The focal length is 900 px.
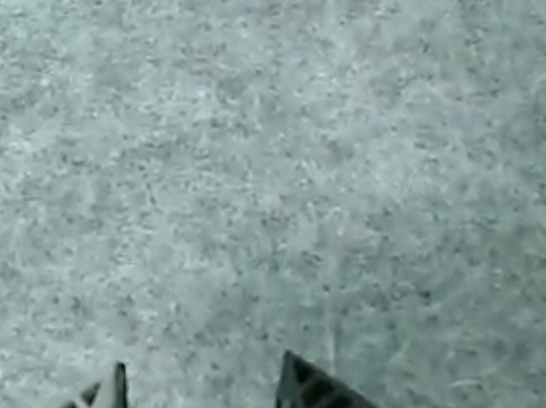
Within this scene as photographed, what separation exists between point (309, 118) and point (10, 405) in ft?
0.260

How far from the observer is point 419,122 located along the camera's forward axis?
6.93 inches

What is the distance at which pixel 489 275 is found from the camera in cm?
17.1

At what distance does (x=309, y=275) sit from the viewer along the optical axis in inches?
6.74

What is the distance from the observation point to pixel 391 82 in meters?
0.177

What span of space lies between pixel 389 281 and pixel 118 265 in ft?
0.170

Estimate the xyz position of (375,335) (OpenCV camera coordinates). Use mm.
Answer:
(19, 25, 169)

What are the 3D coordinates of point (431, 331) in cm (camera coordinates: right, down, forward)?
(2.9, 2.4, 16.9)

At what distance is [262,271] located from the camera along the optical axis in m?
0.171

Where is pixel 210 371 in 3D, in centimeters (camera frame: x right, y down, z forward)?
(-1.2, 3.1, 16.8)

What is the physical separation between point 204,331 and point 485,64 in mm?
75

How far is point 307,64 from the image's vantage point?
0.178 meters

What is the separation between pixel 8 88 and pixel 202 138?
4.0 centimetres

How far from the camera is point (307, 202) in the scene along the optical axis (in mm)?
174

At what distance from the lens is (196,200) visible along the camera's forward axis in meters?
0.173

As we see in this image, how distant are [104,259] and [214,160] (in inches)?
1.13

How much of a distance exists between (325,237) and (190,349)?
0.033m

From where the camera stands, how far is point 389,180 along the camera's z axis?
17.4 cm
